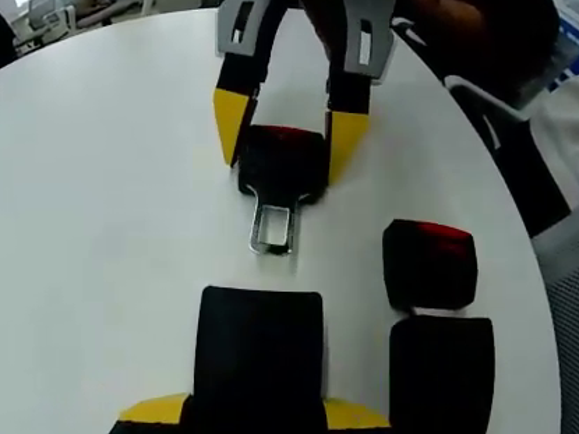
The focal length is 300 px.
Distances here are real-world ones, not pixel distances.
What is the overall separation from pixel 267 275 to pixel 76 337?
0.356 ft

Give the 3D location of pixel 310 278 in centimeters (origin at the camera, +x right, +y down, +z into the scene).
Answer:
(1.1, 3.2, 15.1)

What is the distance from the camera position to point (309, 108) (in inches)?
9.43

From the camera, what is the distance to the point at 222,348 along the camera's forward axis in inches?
3.66

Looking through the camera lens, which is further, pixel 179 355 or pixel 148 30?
pixel 148 30

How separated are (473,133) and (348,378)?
0.283 metres

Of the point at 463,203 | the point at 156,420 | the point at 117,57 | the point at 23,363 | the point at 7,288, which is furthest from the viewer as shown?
the point at 117,57

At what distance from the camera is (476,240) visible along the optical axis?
0.182 metres

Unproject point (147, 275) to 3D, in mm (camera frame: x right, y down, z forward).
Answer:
(-74, 30, 140)

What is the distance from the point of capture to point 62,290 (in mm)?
127

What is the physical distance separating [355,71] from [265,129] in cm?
6.4

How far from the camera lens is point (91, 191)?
0.552ft

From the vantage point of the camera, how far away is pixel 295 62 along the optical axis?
0.294 m

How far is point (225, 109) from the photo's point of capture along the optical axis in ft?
0.530

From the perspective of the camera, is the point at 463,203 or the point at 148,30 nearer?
the point at 463,203

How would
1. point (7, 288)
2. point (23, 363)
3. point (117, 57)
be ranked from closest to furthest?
point (23, 363), point (7, 288), point (117, 57)

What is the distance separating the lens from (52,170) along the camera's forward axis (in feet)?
0.583

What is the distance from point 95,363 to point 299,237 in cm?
12.8

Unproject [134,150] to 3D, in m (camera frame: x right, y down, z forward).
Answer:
(-0.111, -0.053, 0.193)

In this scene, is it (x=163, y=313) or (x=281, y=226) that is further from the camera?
(x=281, y=226)

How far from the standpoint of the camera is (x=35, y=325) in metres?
0.112

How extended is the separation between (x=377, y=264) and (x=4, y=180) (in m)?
0.304

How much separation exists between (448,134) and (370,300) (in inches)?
7.91
